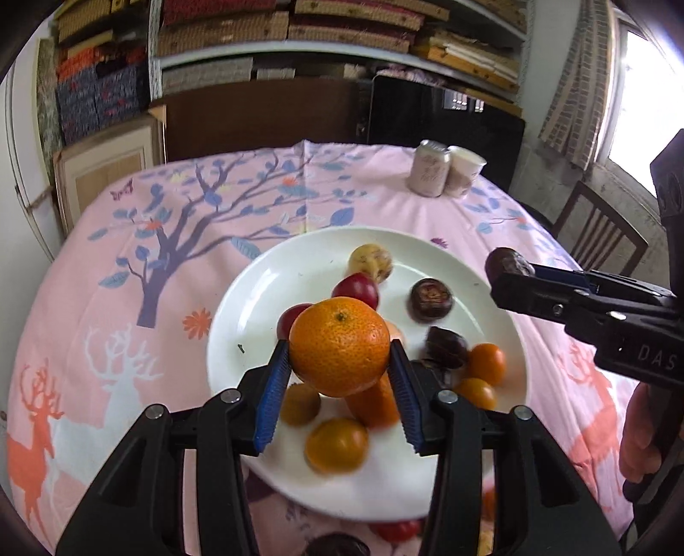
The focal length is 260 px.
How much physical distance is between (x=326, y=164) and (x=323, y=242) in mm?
280

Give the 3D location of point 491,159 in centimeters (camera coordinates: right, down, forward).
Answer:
(85.1, -68.0, 116.6)

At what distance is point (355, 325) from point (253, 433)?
0.059 metres

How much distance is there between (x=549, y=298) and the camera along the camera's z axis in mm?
93

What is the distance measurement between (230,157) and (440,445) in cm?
56.7

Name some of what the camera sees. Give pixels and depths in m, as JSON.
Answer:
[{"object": "pink deer-print tablecloth", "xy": [128, 265], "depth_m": 0.246}, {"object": "white round ceramic plate", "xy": [240, 308], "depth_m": 0.198}, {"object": "bright orange dimpled mandarin", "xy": [340, 347], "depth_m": 0.101}]

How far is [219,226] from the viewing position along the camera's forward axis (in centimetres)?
30.8

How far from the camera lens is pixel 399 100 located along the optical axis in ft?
2.972

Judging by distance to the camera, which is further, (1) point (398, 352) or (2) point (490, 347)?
(2) point (490, 347)

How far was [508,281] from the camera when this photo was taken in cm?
11.1

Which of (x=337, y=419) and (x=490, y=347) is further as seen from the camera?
(x=490, y=347)

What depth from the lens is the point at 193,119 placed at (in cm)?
80.2

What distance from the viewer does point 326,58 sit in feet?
2.837

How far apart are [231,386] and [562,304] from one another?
0.643 ft

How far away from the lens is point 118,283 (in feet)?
0.737

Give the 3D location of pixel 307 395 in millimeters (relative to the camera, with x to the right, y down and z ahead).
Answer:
(-19, 72, 156)

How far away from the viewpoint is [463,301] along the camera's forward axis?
0.795ft

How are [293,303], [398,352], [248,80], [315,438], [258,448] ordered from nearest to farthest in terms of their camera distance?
[258,448], [398,352], [315,438], [293,303], [248,80]
